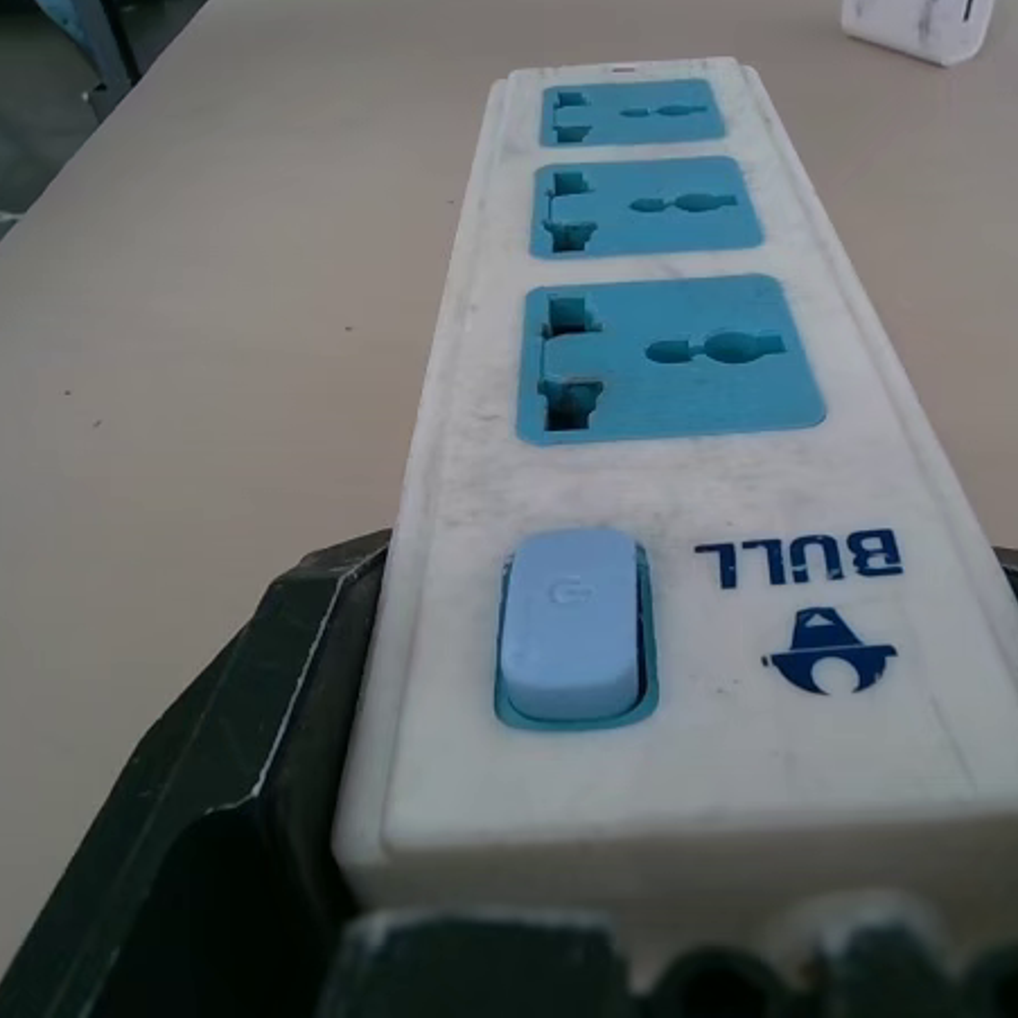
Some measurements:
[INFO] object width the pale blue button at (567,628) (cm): 1.1
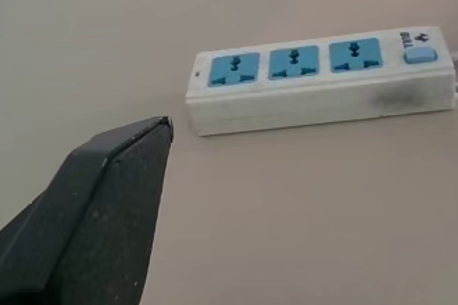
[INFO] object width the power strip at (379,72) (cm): 5.8
